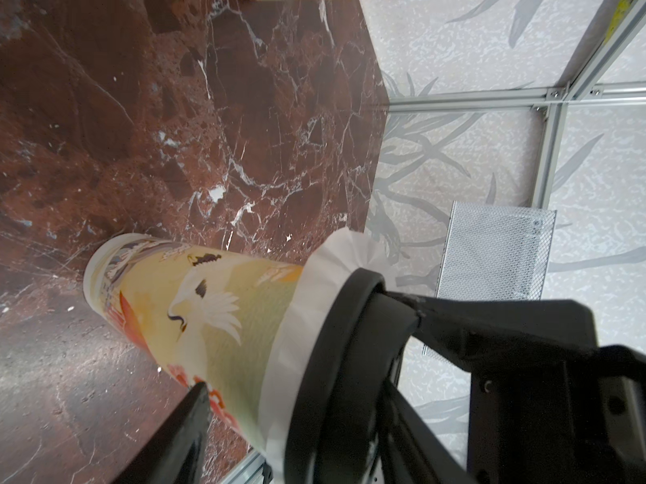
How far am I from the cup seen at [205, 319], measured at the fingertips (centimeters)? 4.0 cm
